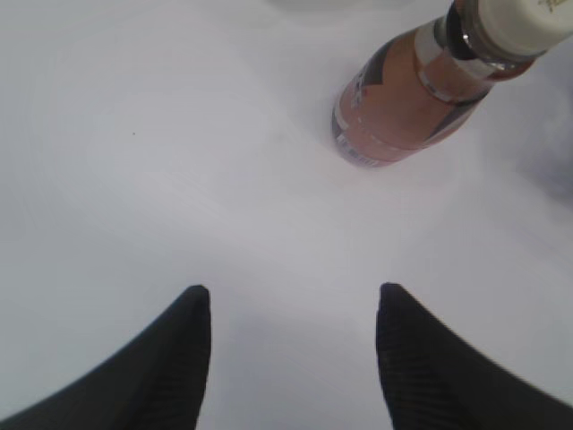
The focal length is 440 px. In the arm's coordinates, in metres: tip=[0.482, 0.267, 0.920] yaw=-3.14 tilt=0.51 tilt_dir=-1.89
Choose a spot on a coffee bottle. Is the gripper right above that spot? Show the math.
Coffee bottle: at (421, 90)
Where the gripper would land: (248, 279)
Gap right in the image ≈ 0.061 m
Gap up in the image ≈ 0.086 m
Image right, in the arm's axes = (cos(yaw), sin(yaw)) = (cos(-3.14), sin(-3.14)) = (-1.000, -0.002)
Image up, in the arm's axes = (-sin(yaw), cos(yaw)) = (0.002, -1.000)
Move = gap right * image right + gap up * image up = 0.061 * (-1.000, -0.002) + 0.086 * (0.002, -1.000) = (-0.061, -0.086) m
Goal = tip + move = (0.482, 0.267) + (-0.061, -0.086) = (0.421, 0.181) m
Length of the move = sqrt((-0.061)^2 + (-0.086)^2) = 0.105 m
Lined up (within 0.02 m)? 0.105 >= 0.02, so no
